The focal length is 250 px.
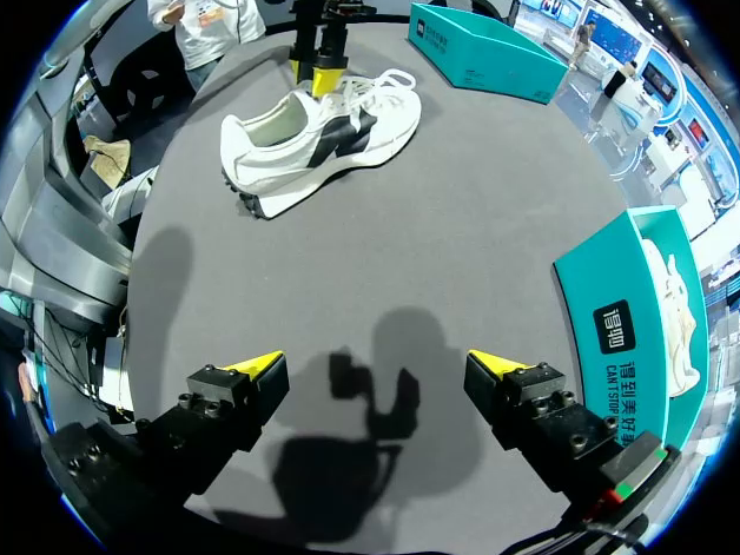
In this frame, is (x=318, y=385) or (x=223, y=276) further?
(x=223, y=276)

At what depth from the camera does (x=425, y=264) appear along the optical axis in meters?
0.27

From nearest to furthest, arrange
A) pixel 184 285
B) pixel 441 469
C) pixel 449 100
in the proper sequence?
pixel 441 469 → pixel 184 285 → pixel 449 100

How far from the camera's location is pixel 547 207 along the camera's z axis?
297mm

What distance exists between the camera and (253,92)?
15.12 inches

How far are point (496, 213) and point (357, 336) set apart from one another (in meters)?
0.23

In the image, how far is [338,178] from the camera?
0.988ft

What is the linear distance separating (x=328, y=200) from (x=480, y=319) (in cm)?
22.2

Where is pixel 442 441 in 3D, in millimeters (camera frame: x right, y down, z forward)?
(72, 167, 206)

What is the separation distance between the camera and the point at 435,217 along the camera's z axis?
28.5 cm

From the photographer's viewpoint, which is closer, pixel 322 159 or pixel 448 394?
pixel 448 394

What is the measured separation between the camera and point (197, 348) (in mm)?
229

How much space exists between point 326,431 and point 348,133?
31.4 centimetres

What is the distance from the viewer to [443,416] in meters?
0.21

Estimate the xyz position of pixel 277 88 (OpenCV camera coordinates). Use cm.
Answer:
(-19.7, -38.9, 38.4)

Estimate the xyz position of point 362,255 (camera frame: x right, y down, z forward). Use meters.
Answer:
(-0.008, -0.024, 0.268)

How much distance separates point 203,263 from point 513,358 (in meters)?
0.38

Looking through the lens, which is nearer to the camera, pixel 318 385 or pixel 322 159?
pixel 318 385

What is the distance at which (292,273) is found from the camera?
0.26 metres

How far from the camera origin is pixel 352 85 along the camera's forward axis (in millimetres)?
234

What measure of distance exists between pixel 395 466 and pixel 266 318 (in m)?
0.20

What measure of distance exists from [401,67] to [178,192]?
52.6cm

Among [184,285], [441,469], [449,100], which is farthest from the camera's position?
[449,100]
